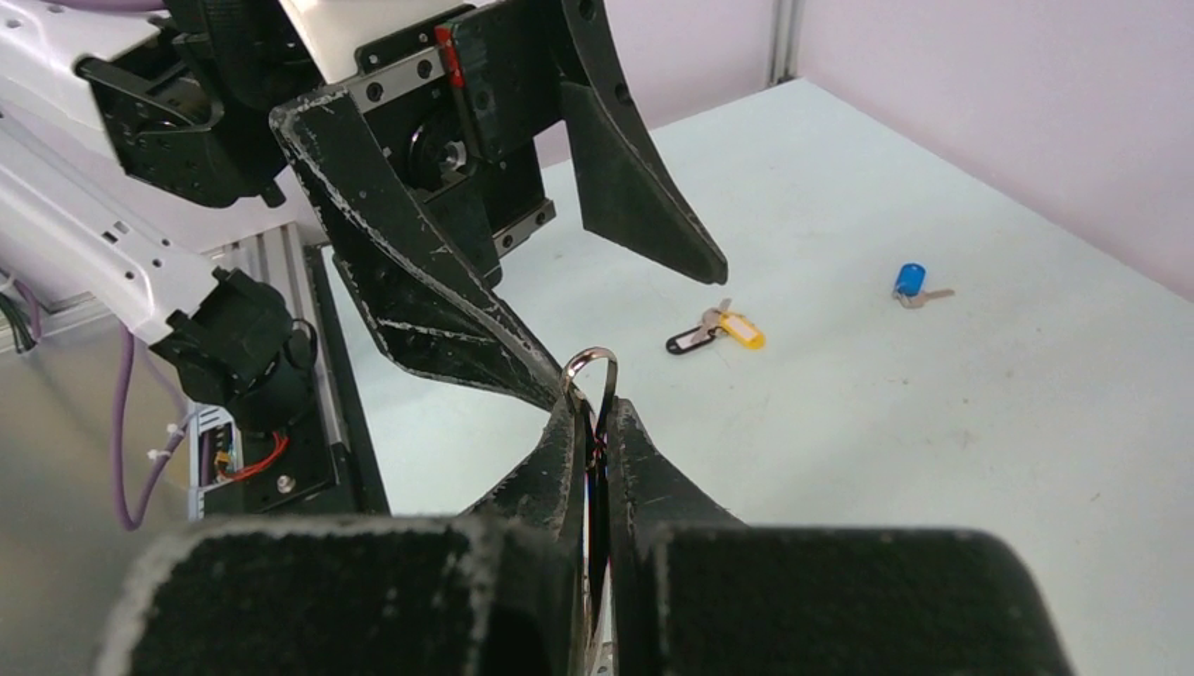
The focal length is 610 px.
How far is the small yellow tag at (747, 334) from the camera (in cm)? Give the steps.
Physical size ≈ 4.8 cm
Edge pixels: (722, 314), (762, 346)
Size in the image = √((762 - 722)² + (346 - 314)²) = 51 px
Depth = focal length × physical size / size in the image = 610 × 4.8 / 51 = 57.4 cm
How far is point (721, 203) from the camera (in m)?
0.70
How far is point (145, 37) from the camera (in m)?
0.28
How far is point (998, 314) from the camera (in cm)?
54.9
